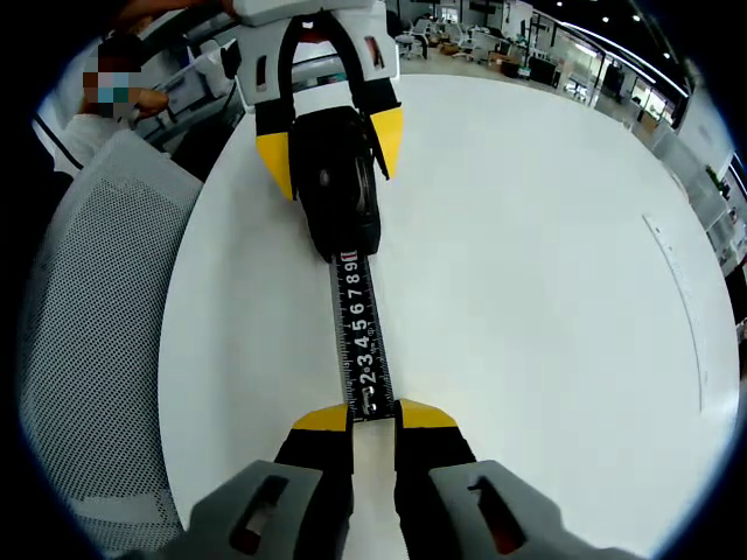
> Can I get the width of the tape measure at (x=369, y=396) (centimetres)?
2.3 cm
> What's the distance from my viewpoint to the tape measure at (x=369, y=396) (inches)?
4.4 in
